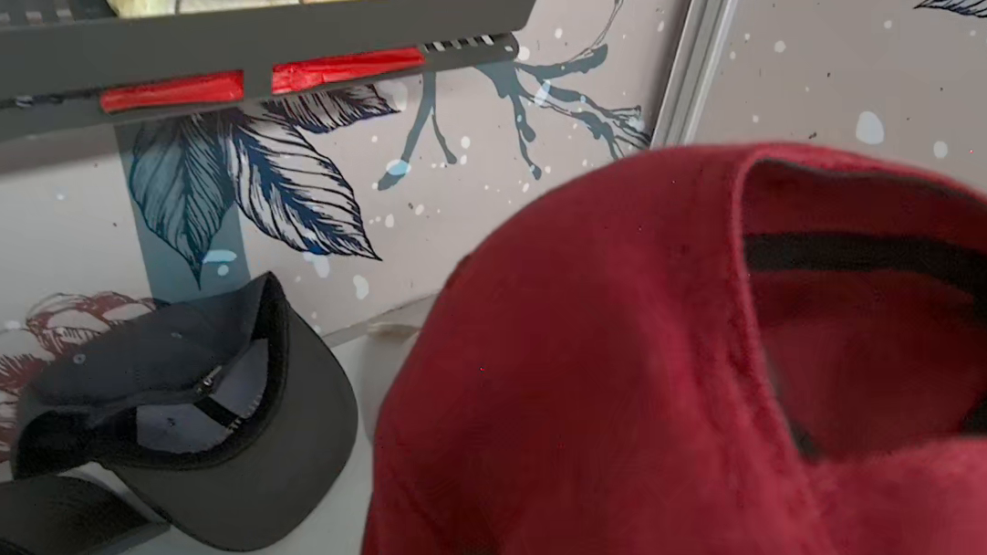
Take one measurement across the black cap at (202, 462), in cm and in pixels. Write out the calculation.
True span ≈ 20.5 cm
Endpoints: (121, 324), (253, 548)
Span in pixels = √((253 - 121)² + (548 - 324)²) = 260 px
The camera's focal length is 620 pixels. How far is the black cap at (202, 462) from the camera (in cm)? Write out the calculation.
Distance from the camera = focal length · true span / span in pixels = 620 · 20.5 / 260 = 48.9 cm
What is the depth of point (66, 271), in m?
0.499
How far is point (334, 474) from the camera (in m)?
0.513
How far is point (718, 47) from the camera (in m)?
0.789
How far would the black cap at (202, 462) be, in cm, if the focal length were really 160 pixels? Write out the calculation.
Distance from the camera = focal length · true span / span in pixels = 160 · 20.5 / 260 = 12.6 cm
